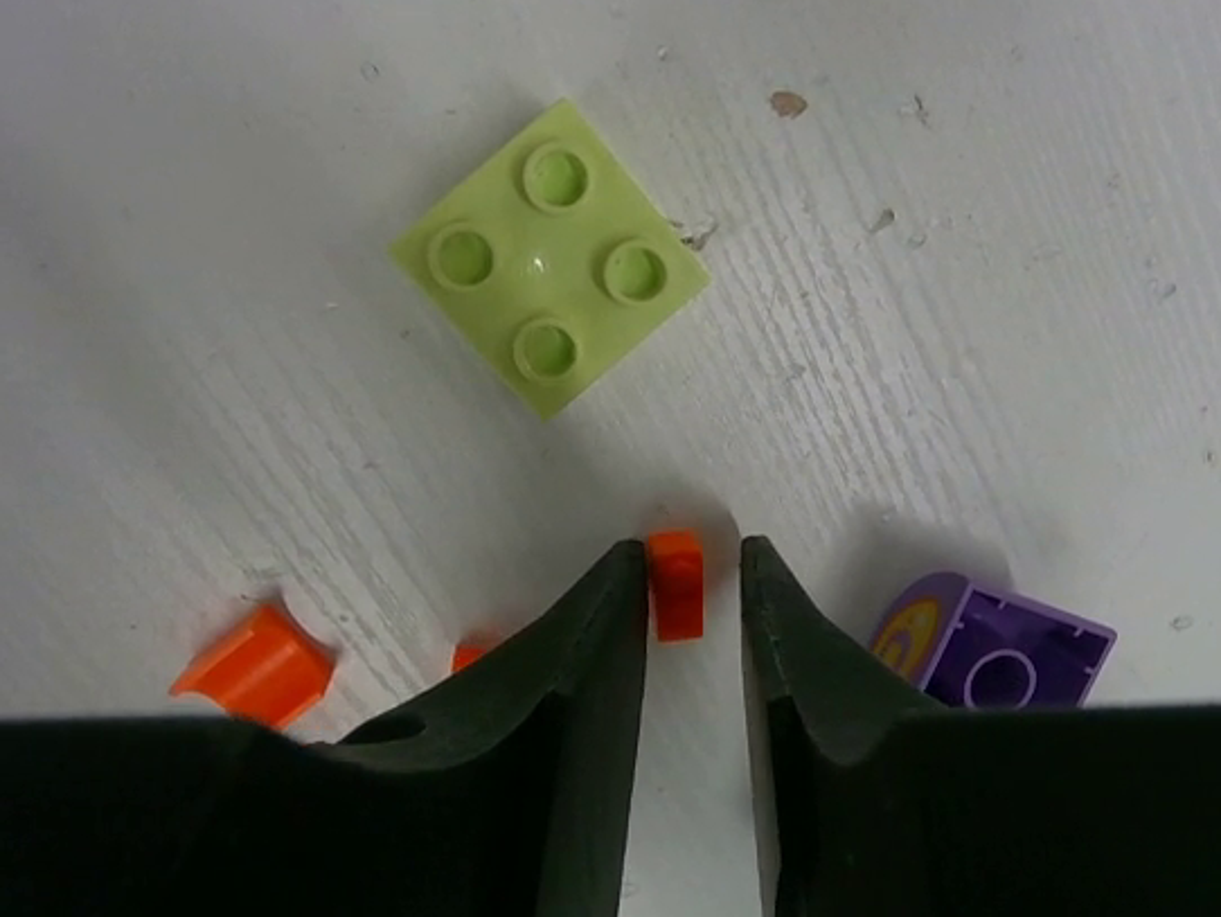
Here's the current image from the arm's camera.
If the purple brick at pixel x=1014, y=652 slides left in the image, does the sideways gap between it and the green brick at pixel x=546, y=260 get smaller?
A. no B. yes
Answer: B
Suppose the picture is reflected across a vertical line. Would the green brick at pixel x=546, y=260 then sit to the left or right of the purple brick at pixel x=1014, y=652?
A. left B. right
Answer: B
